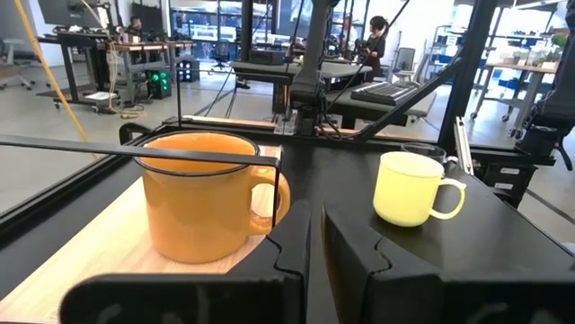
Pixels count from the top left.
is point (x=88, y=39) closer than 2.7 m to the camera No.
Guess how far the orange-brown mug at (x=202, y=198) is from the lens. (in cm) About 24 cm from the camera.
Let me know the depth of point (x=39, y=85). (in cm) 456 cm, roughly.
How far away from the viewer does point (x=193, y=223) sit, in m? 0.25 m from the camera.
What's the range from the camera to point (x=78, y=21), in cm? 364 cm from the camera.
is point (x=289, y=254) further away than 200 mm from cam No.
